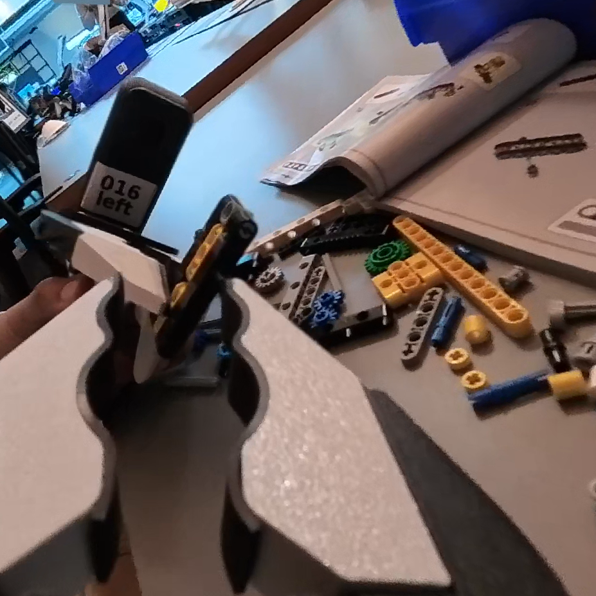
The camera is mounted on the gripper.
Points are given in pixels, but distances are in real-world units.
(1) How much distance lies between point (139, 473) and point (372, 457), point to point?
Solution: About 187 mm apart.
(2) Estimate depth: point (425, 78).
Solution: Somewhere near 418 mm.
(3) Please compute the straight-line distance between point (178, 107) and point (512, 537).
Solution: Somewhere around 270 mm.
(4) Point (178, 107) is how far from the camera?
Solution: 287 mm or so.
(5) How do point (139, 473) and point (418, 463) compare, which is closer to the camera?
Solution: Pretty sure it's point (418, 463).
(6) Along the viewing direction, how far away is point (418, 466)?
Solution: The camera is 83 mm from point (418, 466).
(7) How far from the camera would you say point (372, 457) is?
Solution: I'd say 83 mm.
